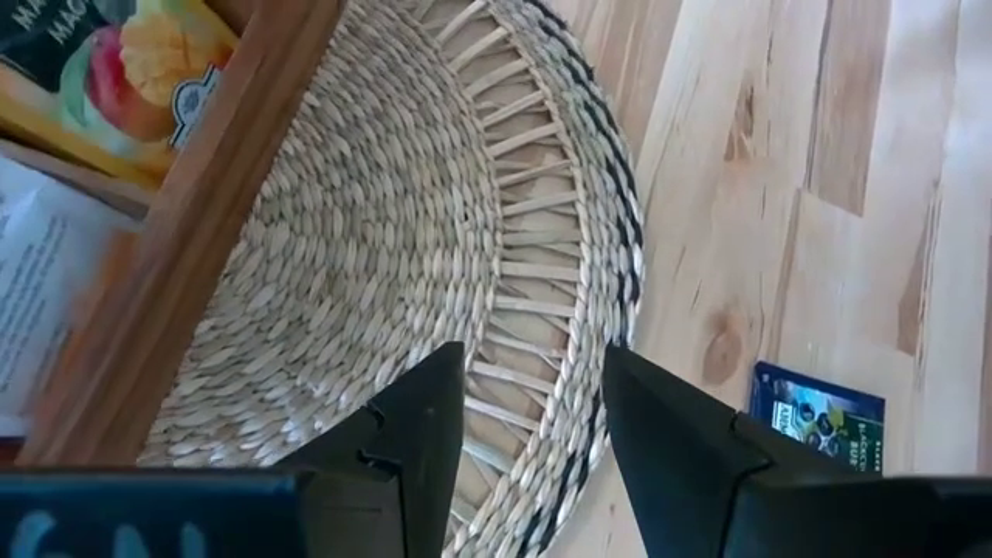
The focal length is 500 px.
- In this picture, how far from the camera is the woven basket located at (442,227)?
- Roughly 8.1 inches.
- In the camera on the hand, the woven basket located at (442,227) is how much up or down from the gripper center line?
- Should be 0.3 inches up.
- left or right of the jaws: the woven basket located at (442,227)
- The woven basket located at (442,227)? left.
